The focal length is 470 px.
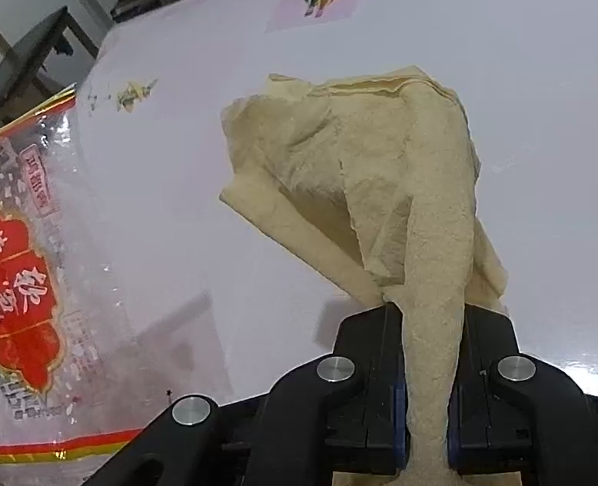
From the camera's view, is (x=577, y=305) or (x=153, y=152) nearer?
(x=577, y=305)

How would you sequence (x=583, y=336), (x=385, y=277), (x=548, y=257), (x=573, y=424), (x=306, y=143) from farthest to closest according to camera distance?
(x=548, y=257)
(x=583, y=336)
(x=306, y=143)
(x=385, y=277)
(x=573, y=424)

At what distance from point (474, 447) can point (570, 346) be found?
13.8 centimetres

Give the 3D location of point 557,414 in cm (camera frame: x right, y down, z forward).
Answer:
(3.8, 2.9, 6.3)

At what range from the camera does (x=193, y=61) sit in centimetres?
45.0

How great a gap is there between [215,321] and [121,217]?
0.490 ft

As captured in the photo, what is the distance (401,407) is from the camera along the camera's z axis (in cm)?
7.4

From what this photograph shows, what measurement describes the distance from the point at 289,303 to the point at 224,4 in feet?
1.292

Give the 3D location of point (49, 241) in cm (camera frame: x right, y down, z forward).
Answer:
(-9.9, 0.4, 16.7)

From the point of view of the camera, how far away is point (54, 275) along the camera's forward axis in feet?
0.543

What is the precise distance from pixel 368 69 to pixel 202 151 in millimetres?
141

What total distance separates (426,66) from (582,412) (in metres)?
0.274

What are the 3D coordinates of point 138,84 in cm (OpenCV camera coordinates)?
(-18.6, -16.3, 48.5)

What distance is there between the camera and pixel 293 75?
354mm

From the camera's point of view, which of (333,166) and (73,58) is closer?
(333,166)

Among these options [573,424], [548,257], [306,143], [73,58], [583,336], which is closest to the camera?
[573,424]

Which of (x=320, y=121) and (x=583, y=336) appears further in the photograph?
(x=583, y=336)

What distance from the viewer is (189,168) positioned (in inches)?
13.95

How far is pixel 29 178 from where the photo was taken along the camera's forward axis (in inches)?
6.67

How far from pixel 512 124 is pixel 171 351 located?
0.787 feet

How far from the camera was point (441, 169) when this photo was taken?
0.278 feet

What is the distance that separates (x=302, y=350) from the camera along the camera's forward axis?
23.5cm

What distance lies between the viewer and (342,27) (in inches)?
14.09
